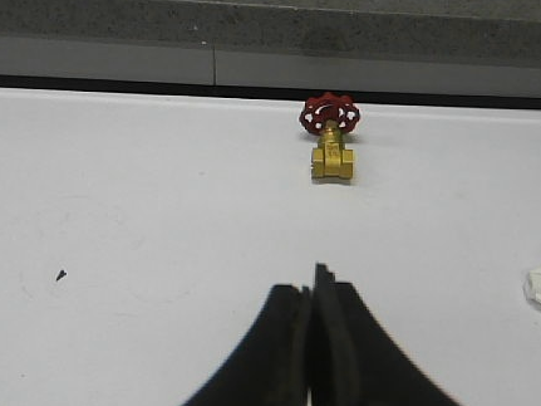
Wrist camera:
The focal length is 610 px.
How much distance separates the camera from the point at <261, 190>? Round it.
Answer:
20 in.
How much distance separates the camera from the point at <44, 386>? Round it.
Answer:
14 in.
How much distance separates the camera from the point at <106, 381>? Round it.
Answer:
14 in.
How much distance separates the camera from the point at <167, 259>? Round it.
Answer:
17 in.
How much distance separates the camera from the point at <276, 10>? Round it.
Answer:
21 in.
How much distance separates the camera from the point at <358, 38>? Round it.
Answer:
22 in.
